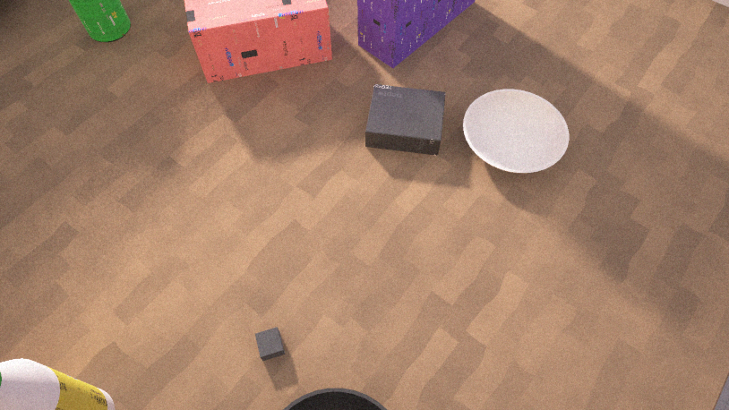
Prompt: i need the depth for the bowl located at (516, 131)
a. 277 mm b. 130 mm c. 61 mm d. 592 mm
Response: d.

Prompt: Is it the case that the spot at (418, 142) is closer to the camera than the block located at (270, 344)?
a. Yes b. No
Response: b.

Prompt: Hey, which is nearer the camera, the spot at (55, 376) or the box located at (405, 119)?
a. the box located at (405, 119) b. the spot at (55, 376)
Response: b.

Prompt: Which one is more distant from the lens: the spot at (436, 200) or the spot at (347, 61)?
a. the spot at (347, 61) b. the spot at (436, 200)
Response: a.

